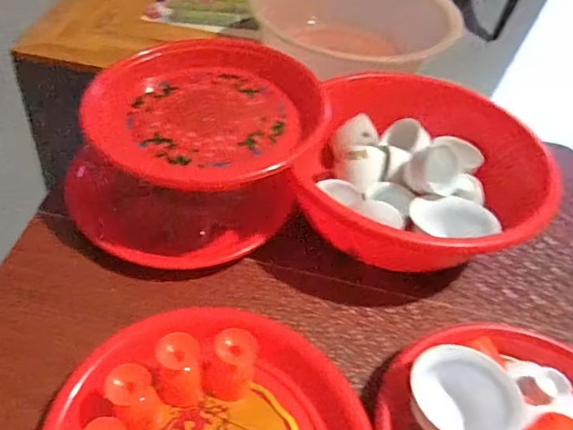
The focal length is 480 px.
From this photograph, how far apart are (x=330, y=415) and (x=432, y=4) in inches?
27.23

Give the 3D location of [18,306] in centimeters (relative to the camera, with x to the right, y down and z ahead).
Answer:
(-26.5, 9.0, 43.2)

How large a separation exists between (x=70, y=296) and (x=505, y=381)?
39.7 centimetres

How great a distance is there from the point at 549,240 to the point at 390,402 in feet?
1.036

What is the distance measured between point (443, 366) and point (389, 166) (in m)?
0.233

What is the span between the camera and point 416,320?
512 millimetres

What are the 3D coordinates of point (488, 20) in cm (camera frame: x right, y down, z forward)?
(77.7, -76.4, 219.3)

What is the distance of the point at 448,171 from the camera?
1.921ft

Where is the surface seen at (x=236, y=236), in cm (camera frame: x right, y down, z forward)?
(-5.9, 2.5, 53.2)

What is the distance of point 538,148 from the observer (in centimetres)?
56.2

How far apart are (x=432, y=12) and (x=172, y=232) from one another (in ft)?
1.936

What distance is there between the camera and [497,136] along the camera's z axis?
0.599m

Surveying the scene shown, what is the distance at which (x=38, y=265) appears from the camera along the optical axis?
47.0 cm

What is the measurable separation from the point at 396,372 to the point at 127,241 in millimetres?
295

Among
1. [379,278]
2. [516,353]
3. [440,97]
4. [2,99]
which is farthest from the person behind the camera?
[2,99]

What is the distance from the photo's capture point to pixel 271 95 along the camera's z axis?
56.8cm

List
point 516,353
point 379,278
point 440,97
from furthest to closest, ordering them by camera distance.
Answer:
point 440,97
point 379,278
point 516,353

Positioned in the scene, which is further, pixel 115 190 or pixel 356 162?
pixel 356 162

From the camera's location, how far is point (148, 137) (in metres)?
0.494

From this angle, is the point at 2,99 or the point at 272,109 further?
the point at 2,99

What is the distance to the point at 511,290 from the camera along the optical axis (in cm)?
55.2

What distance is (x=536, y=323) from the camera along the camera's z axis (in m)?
0.525
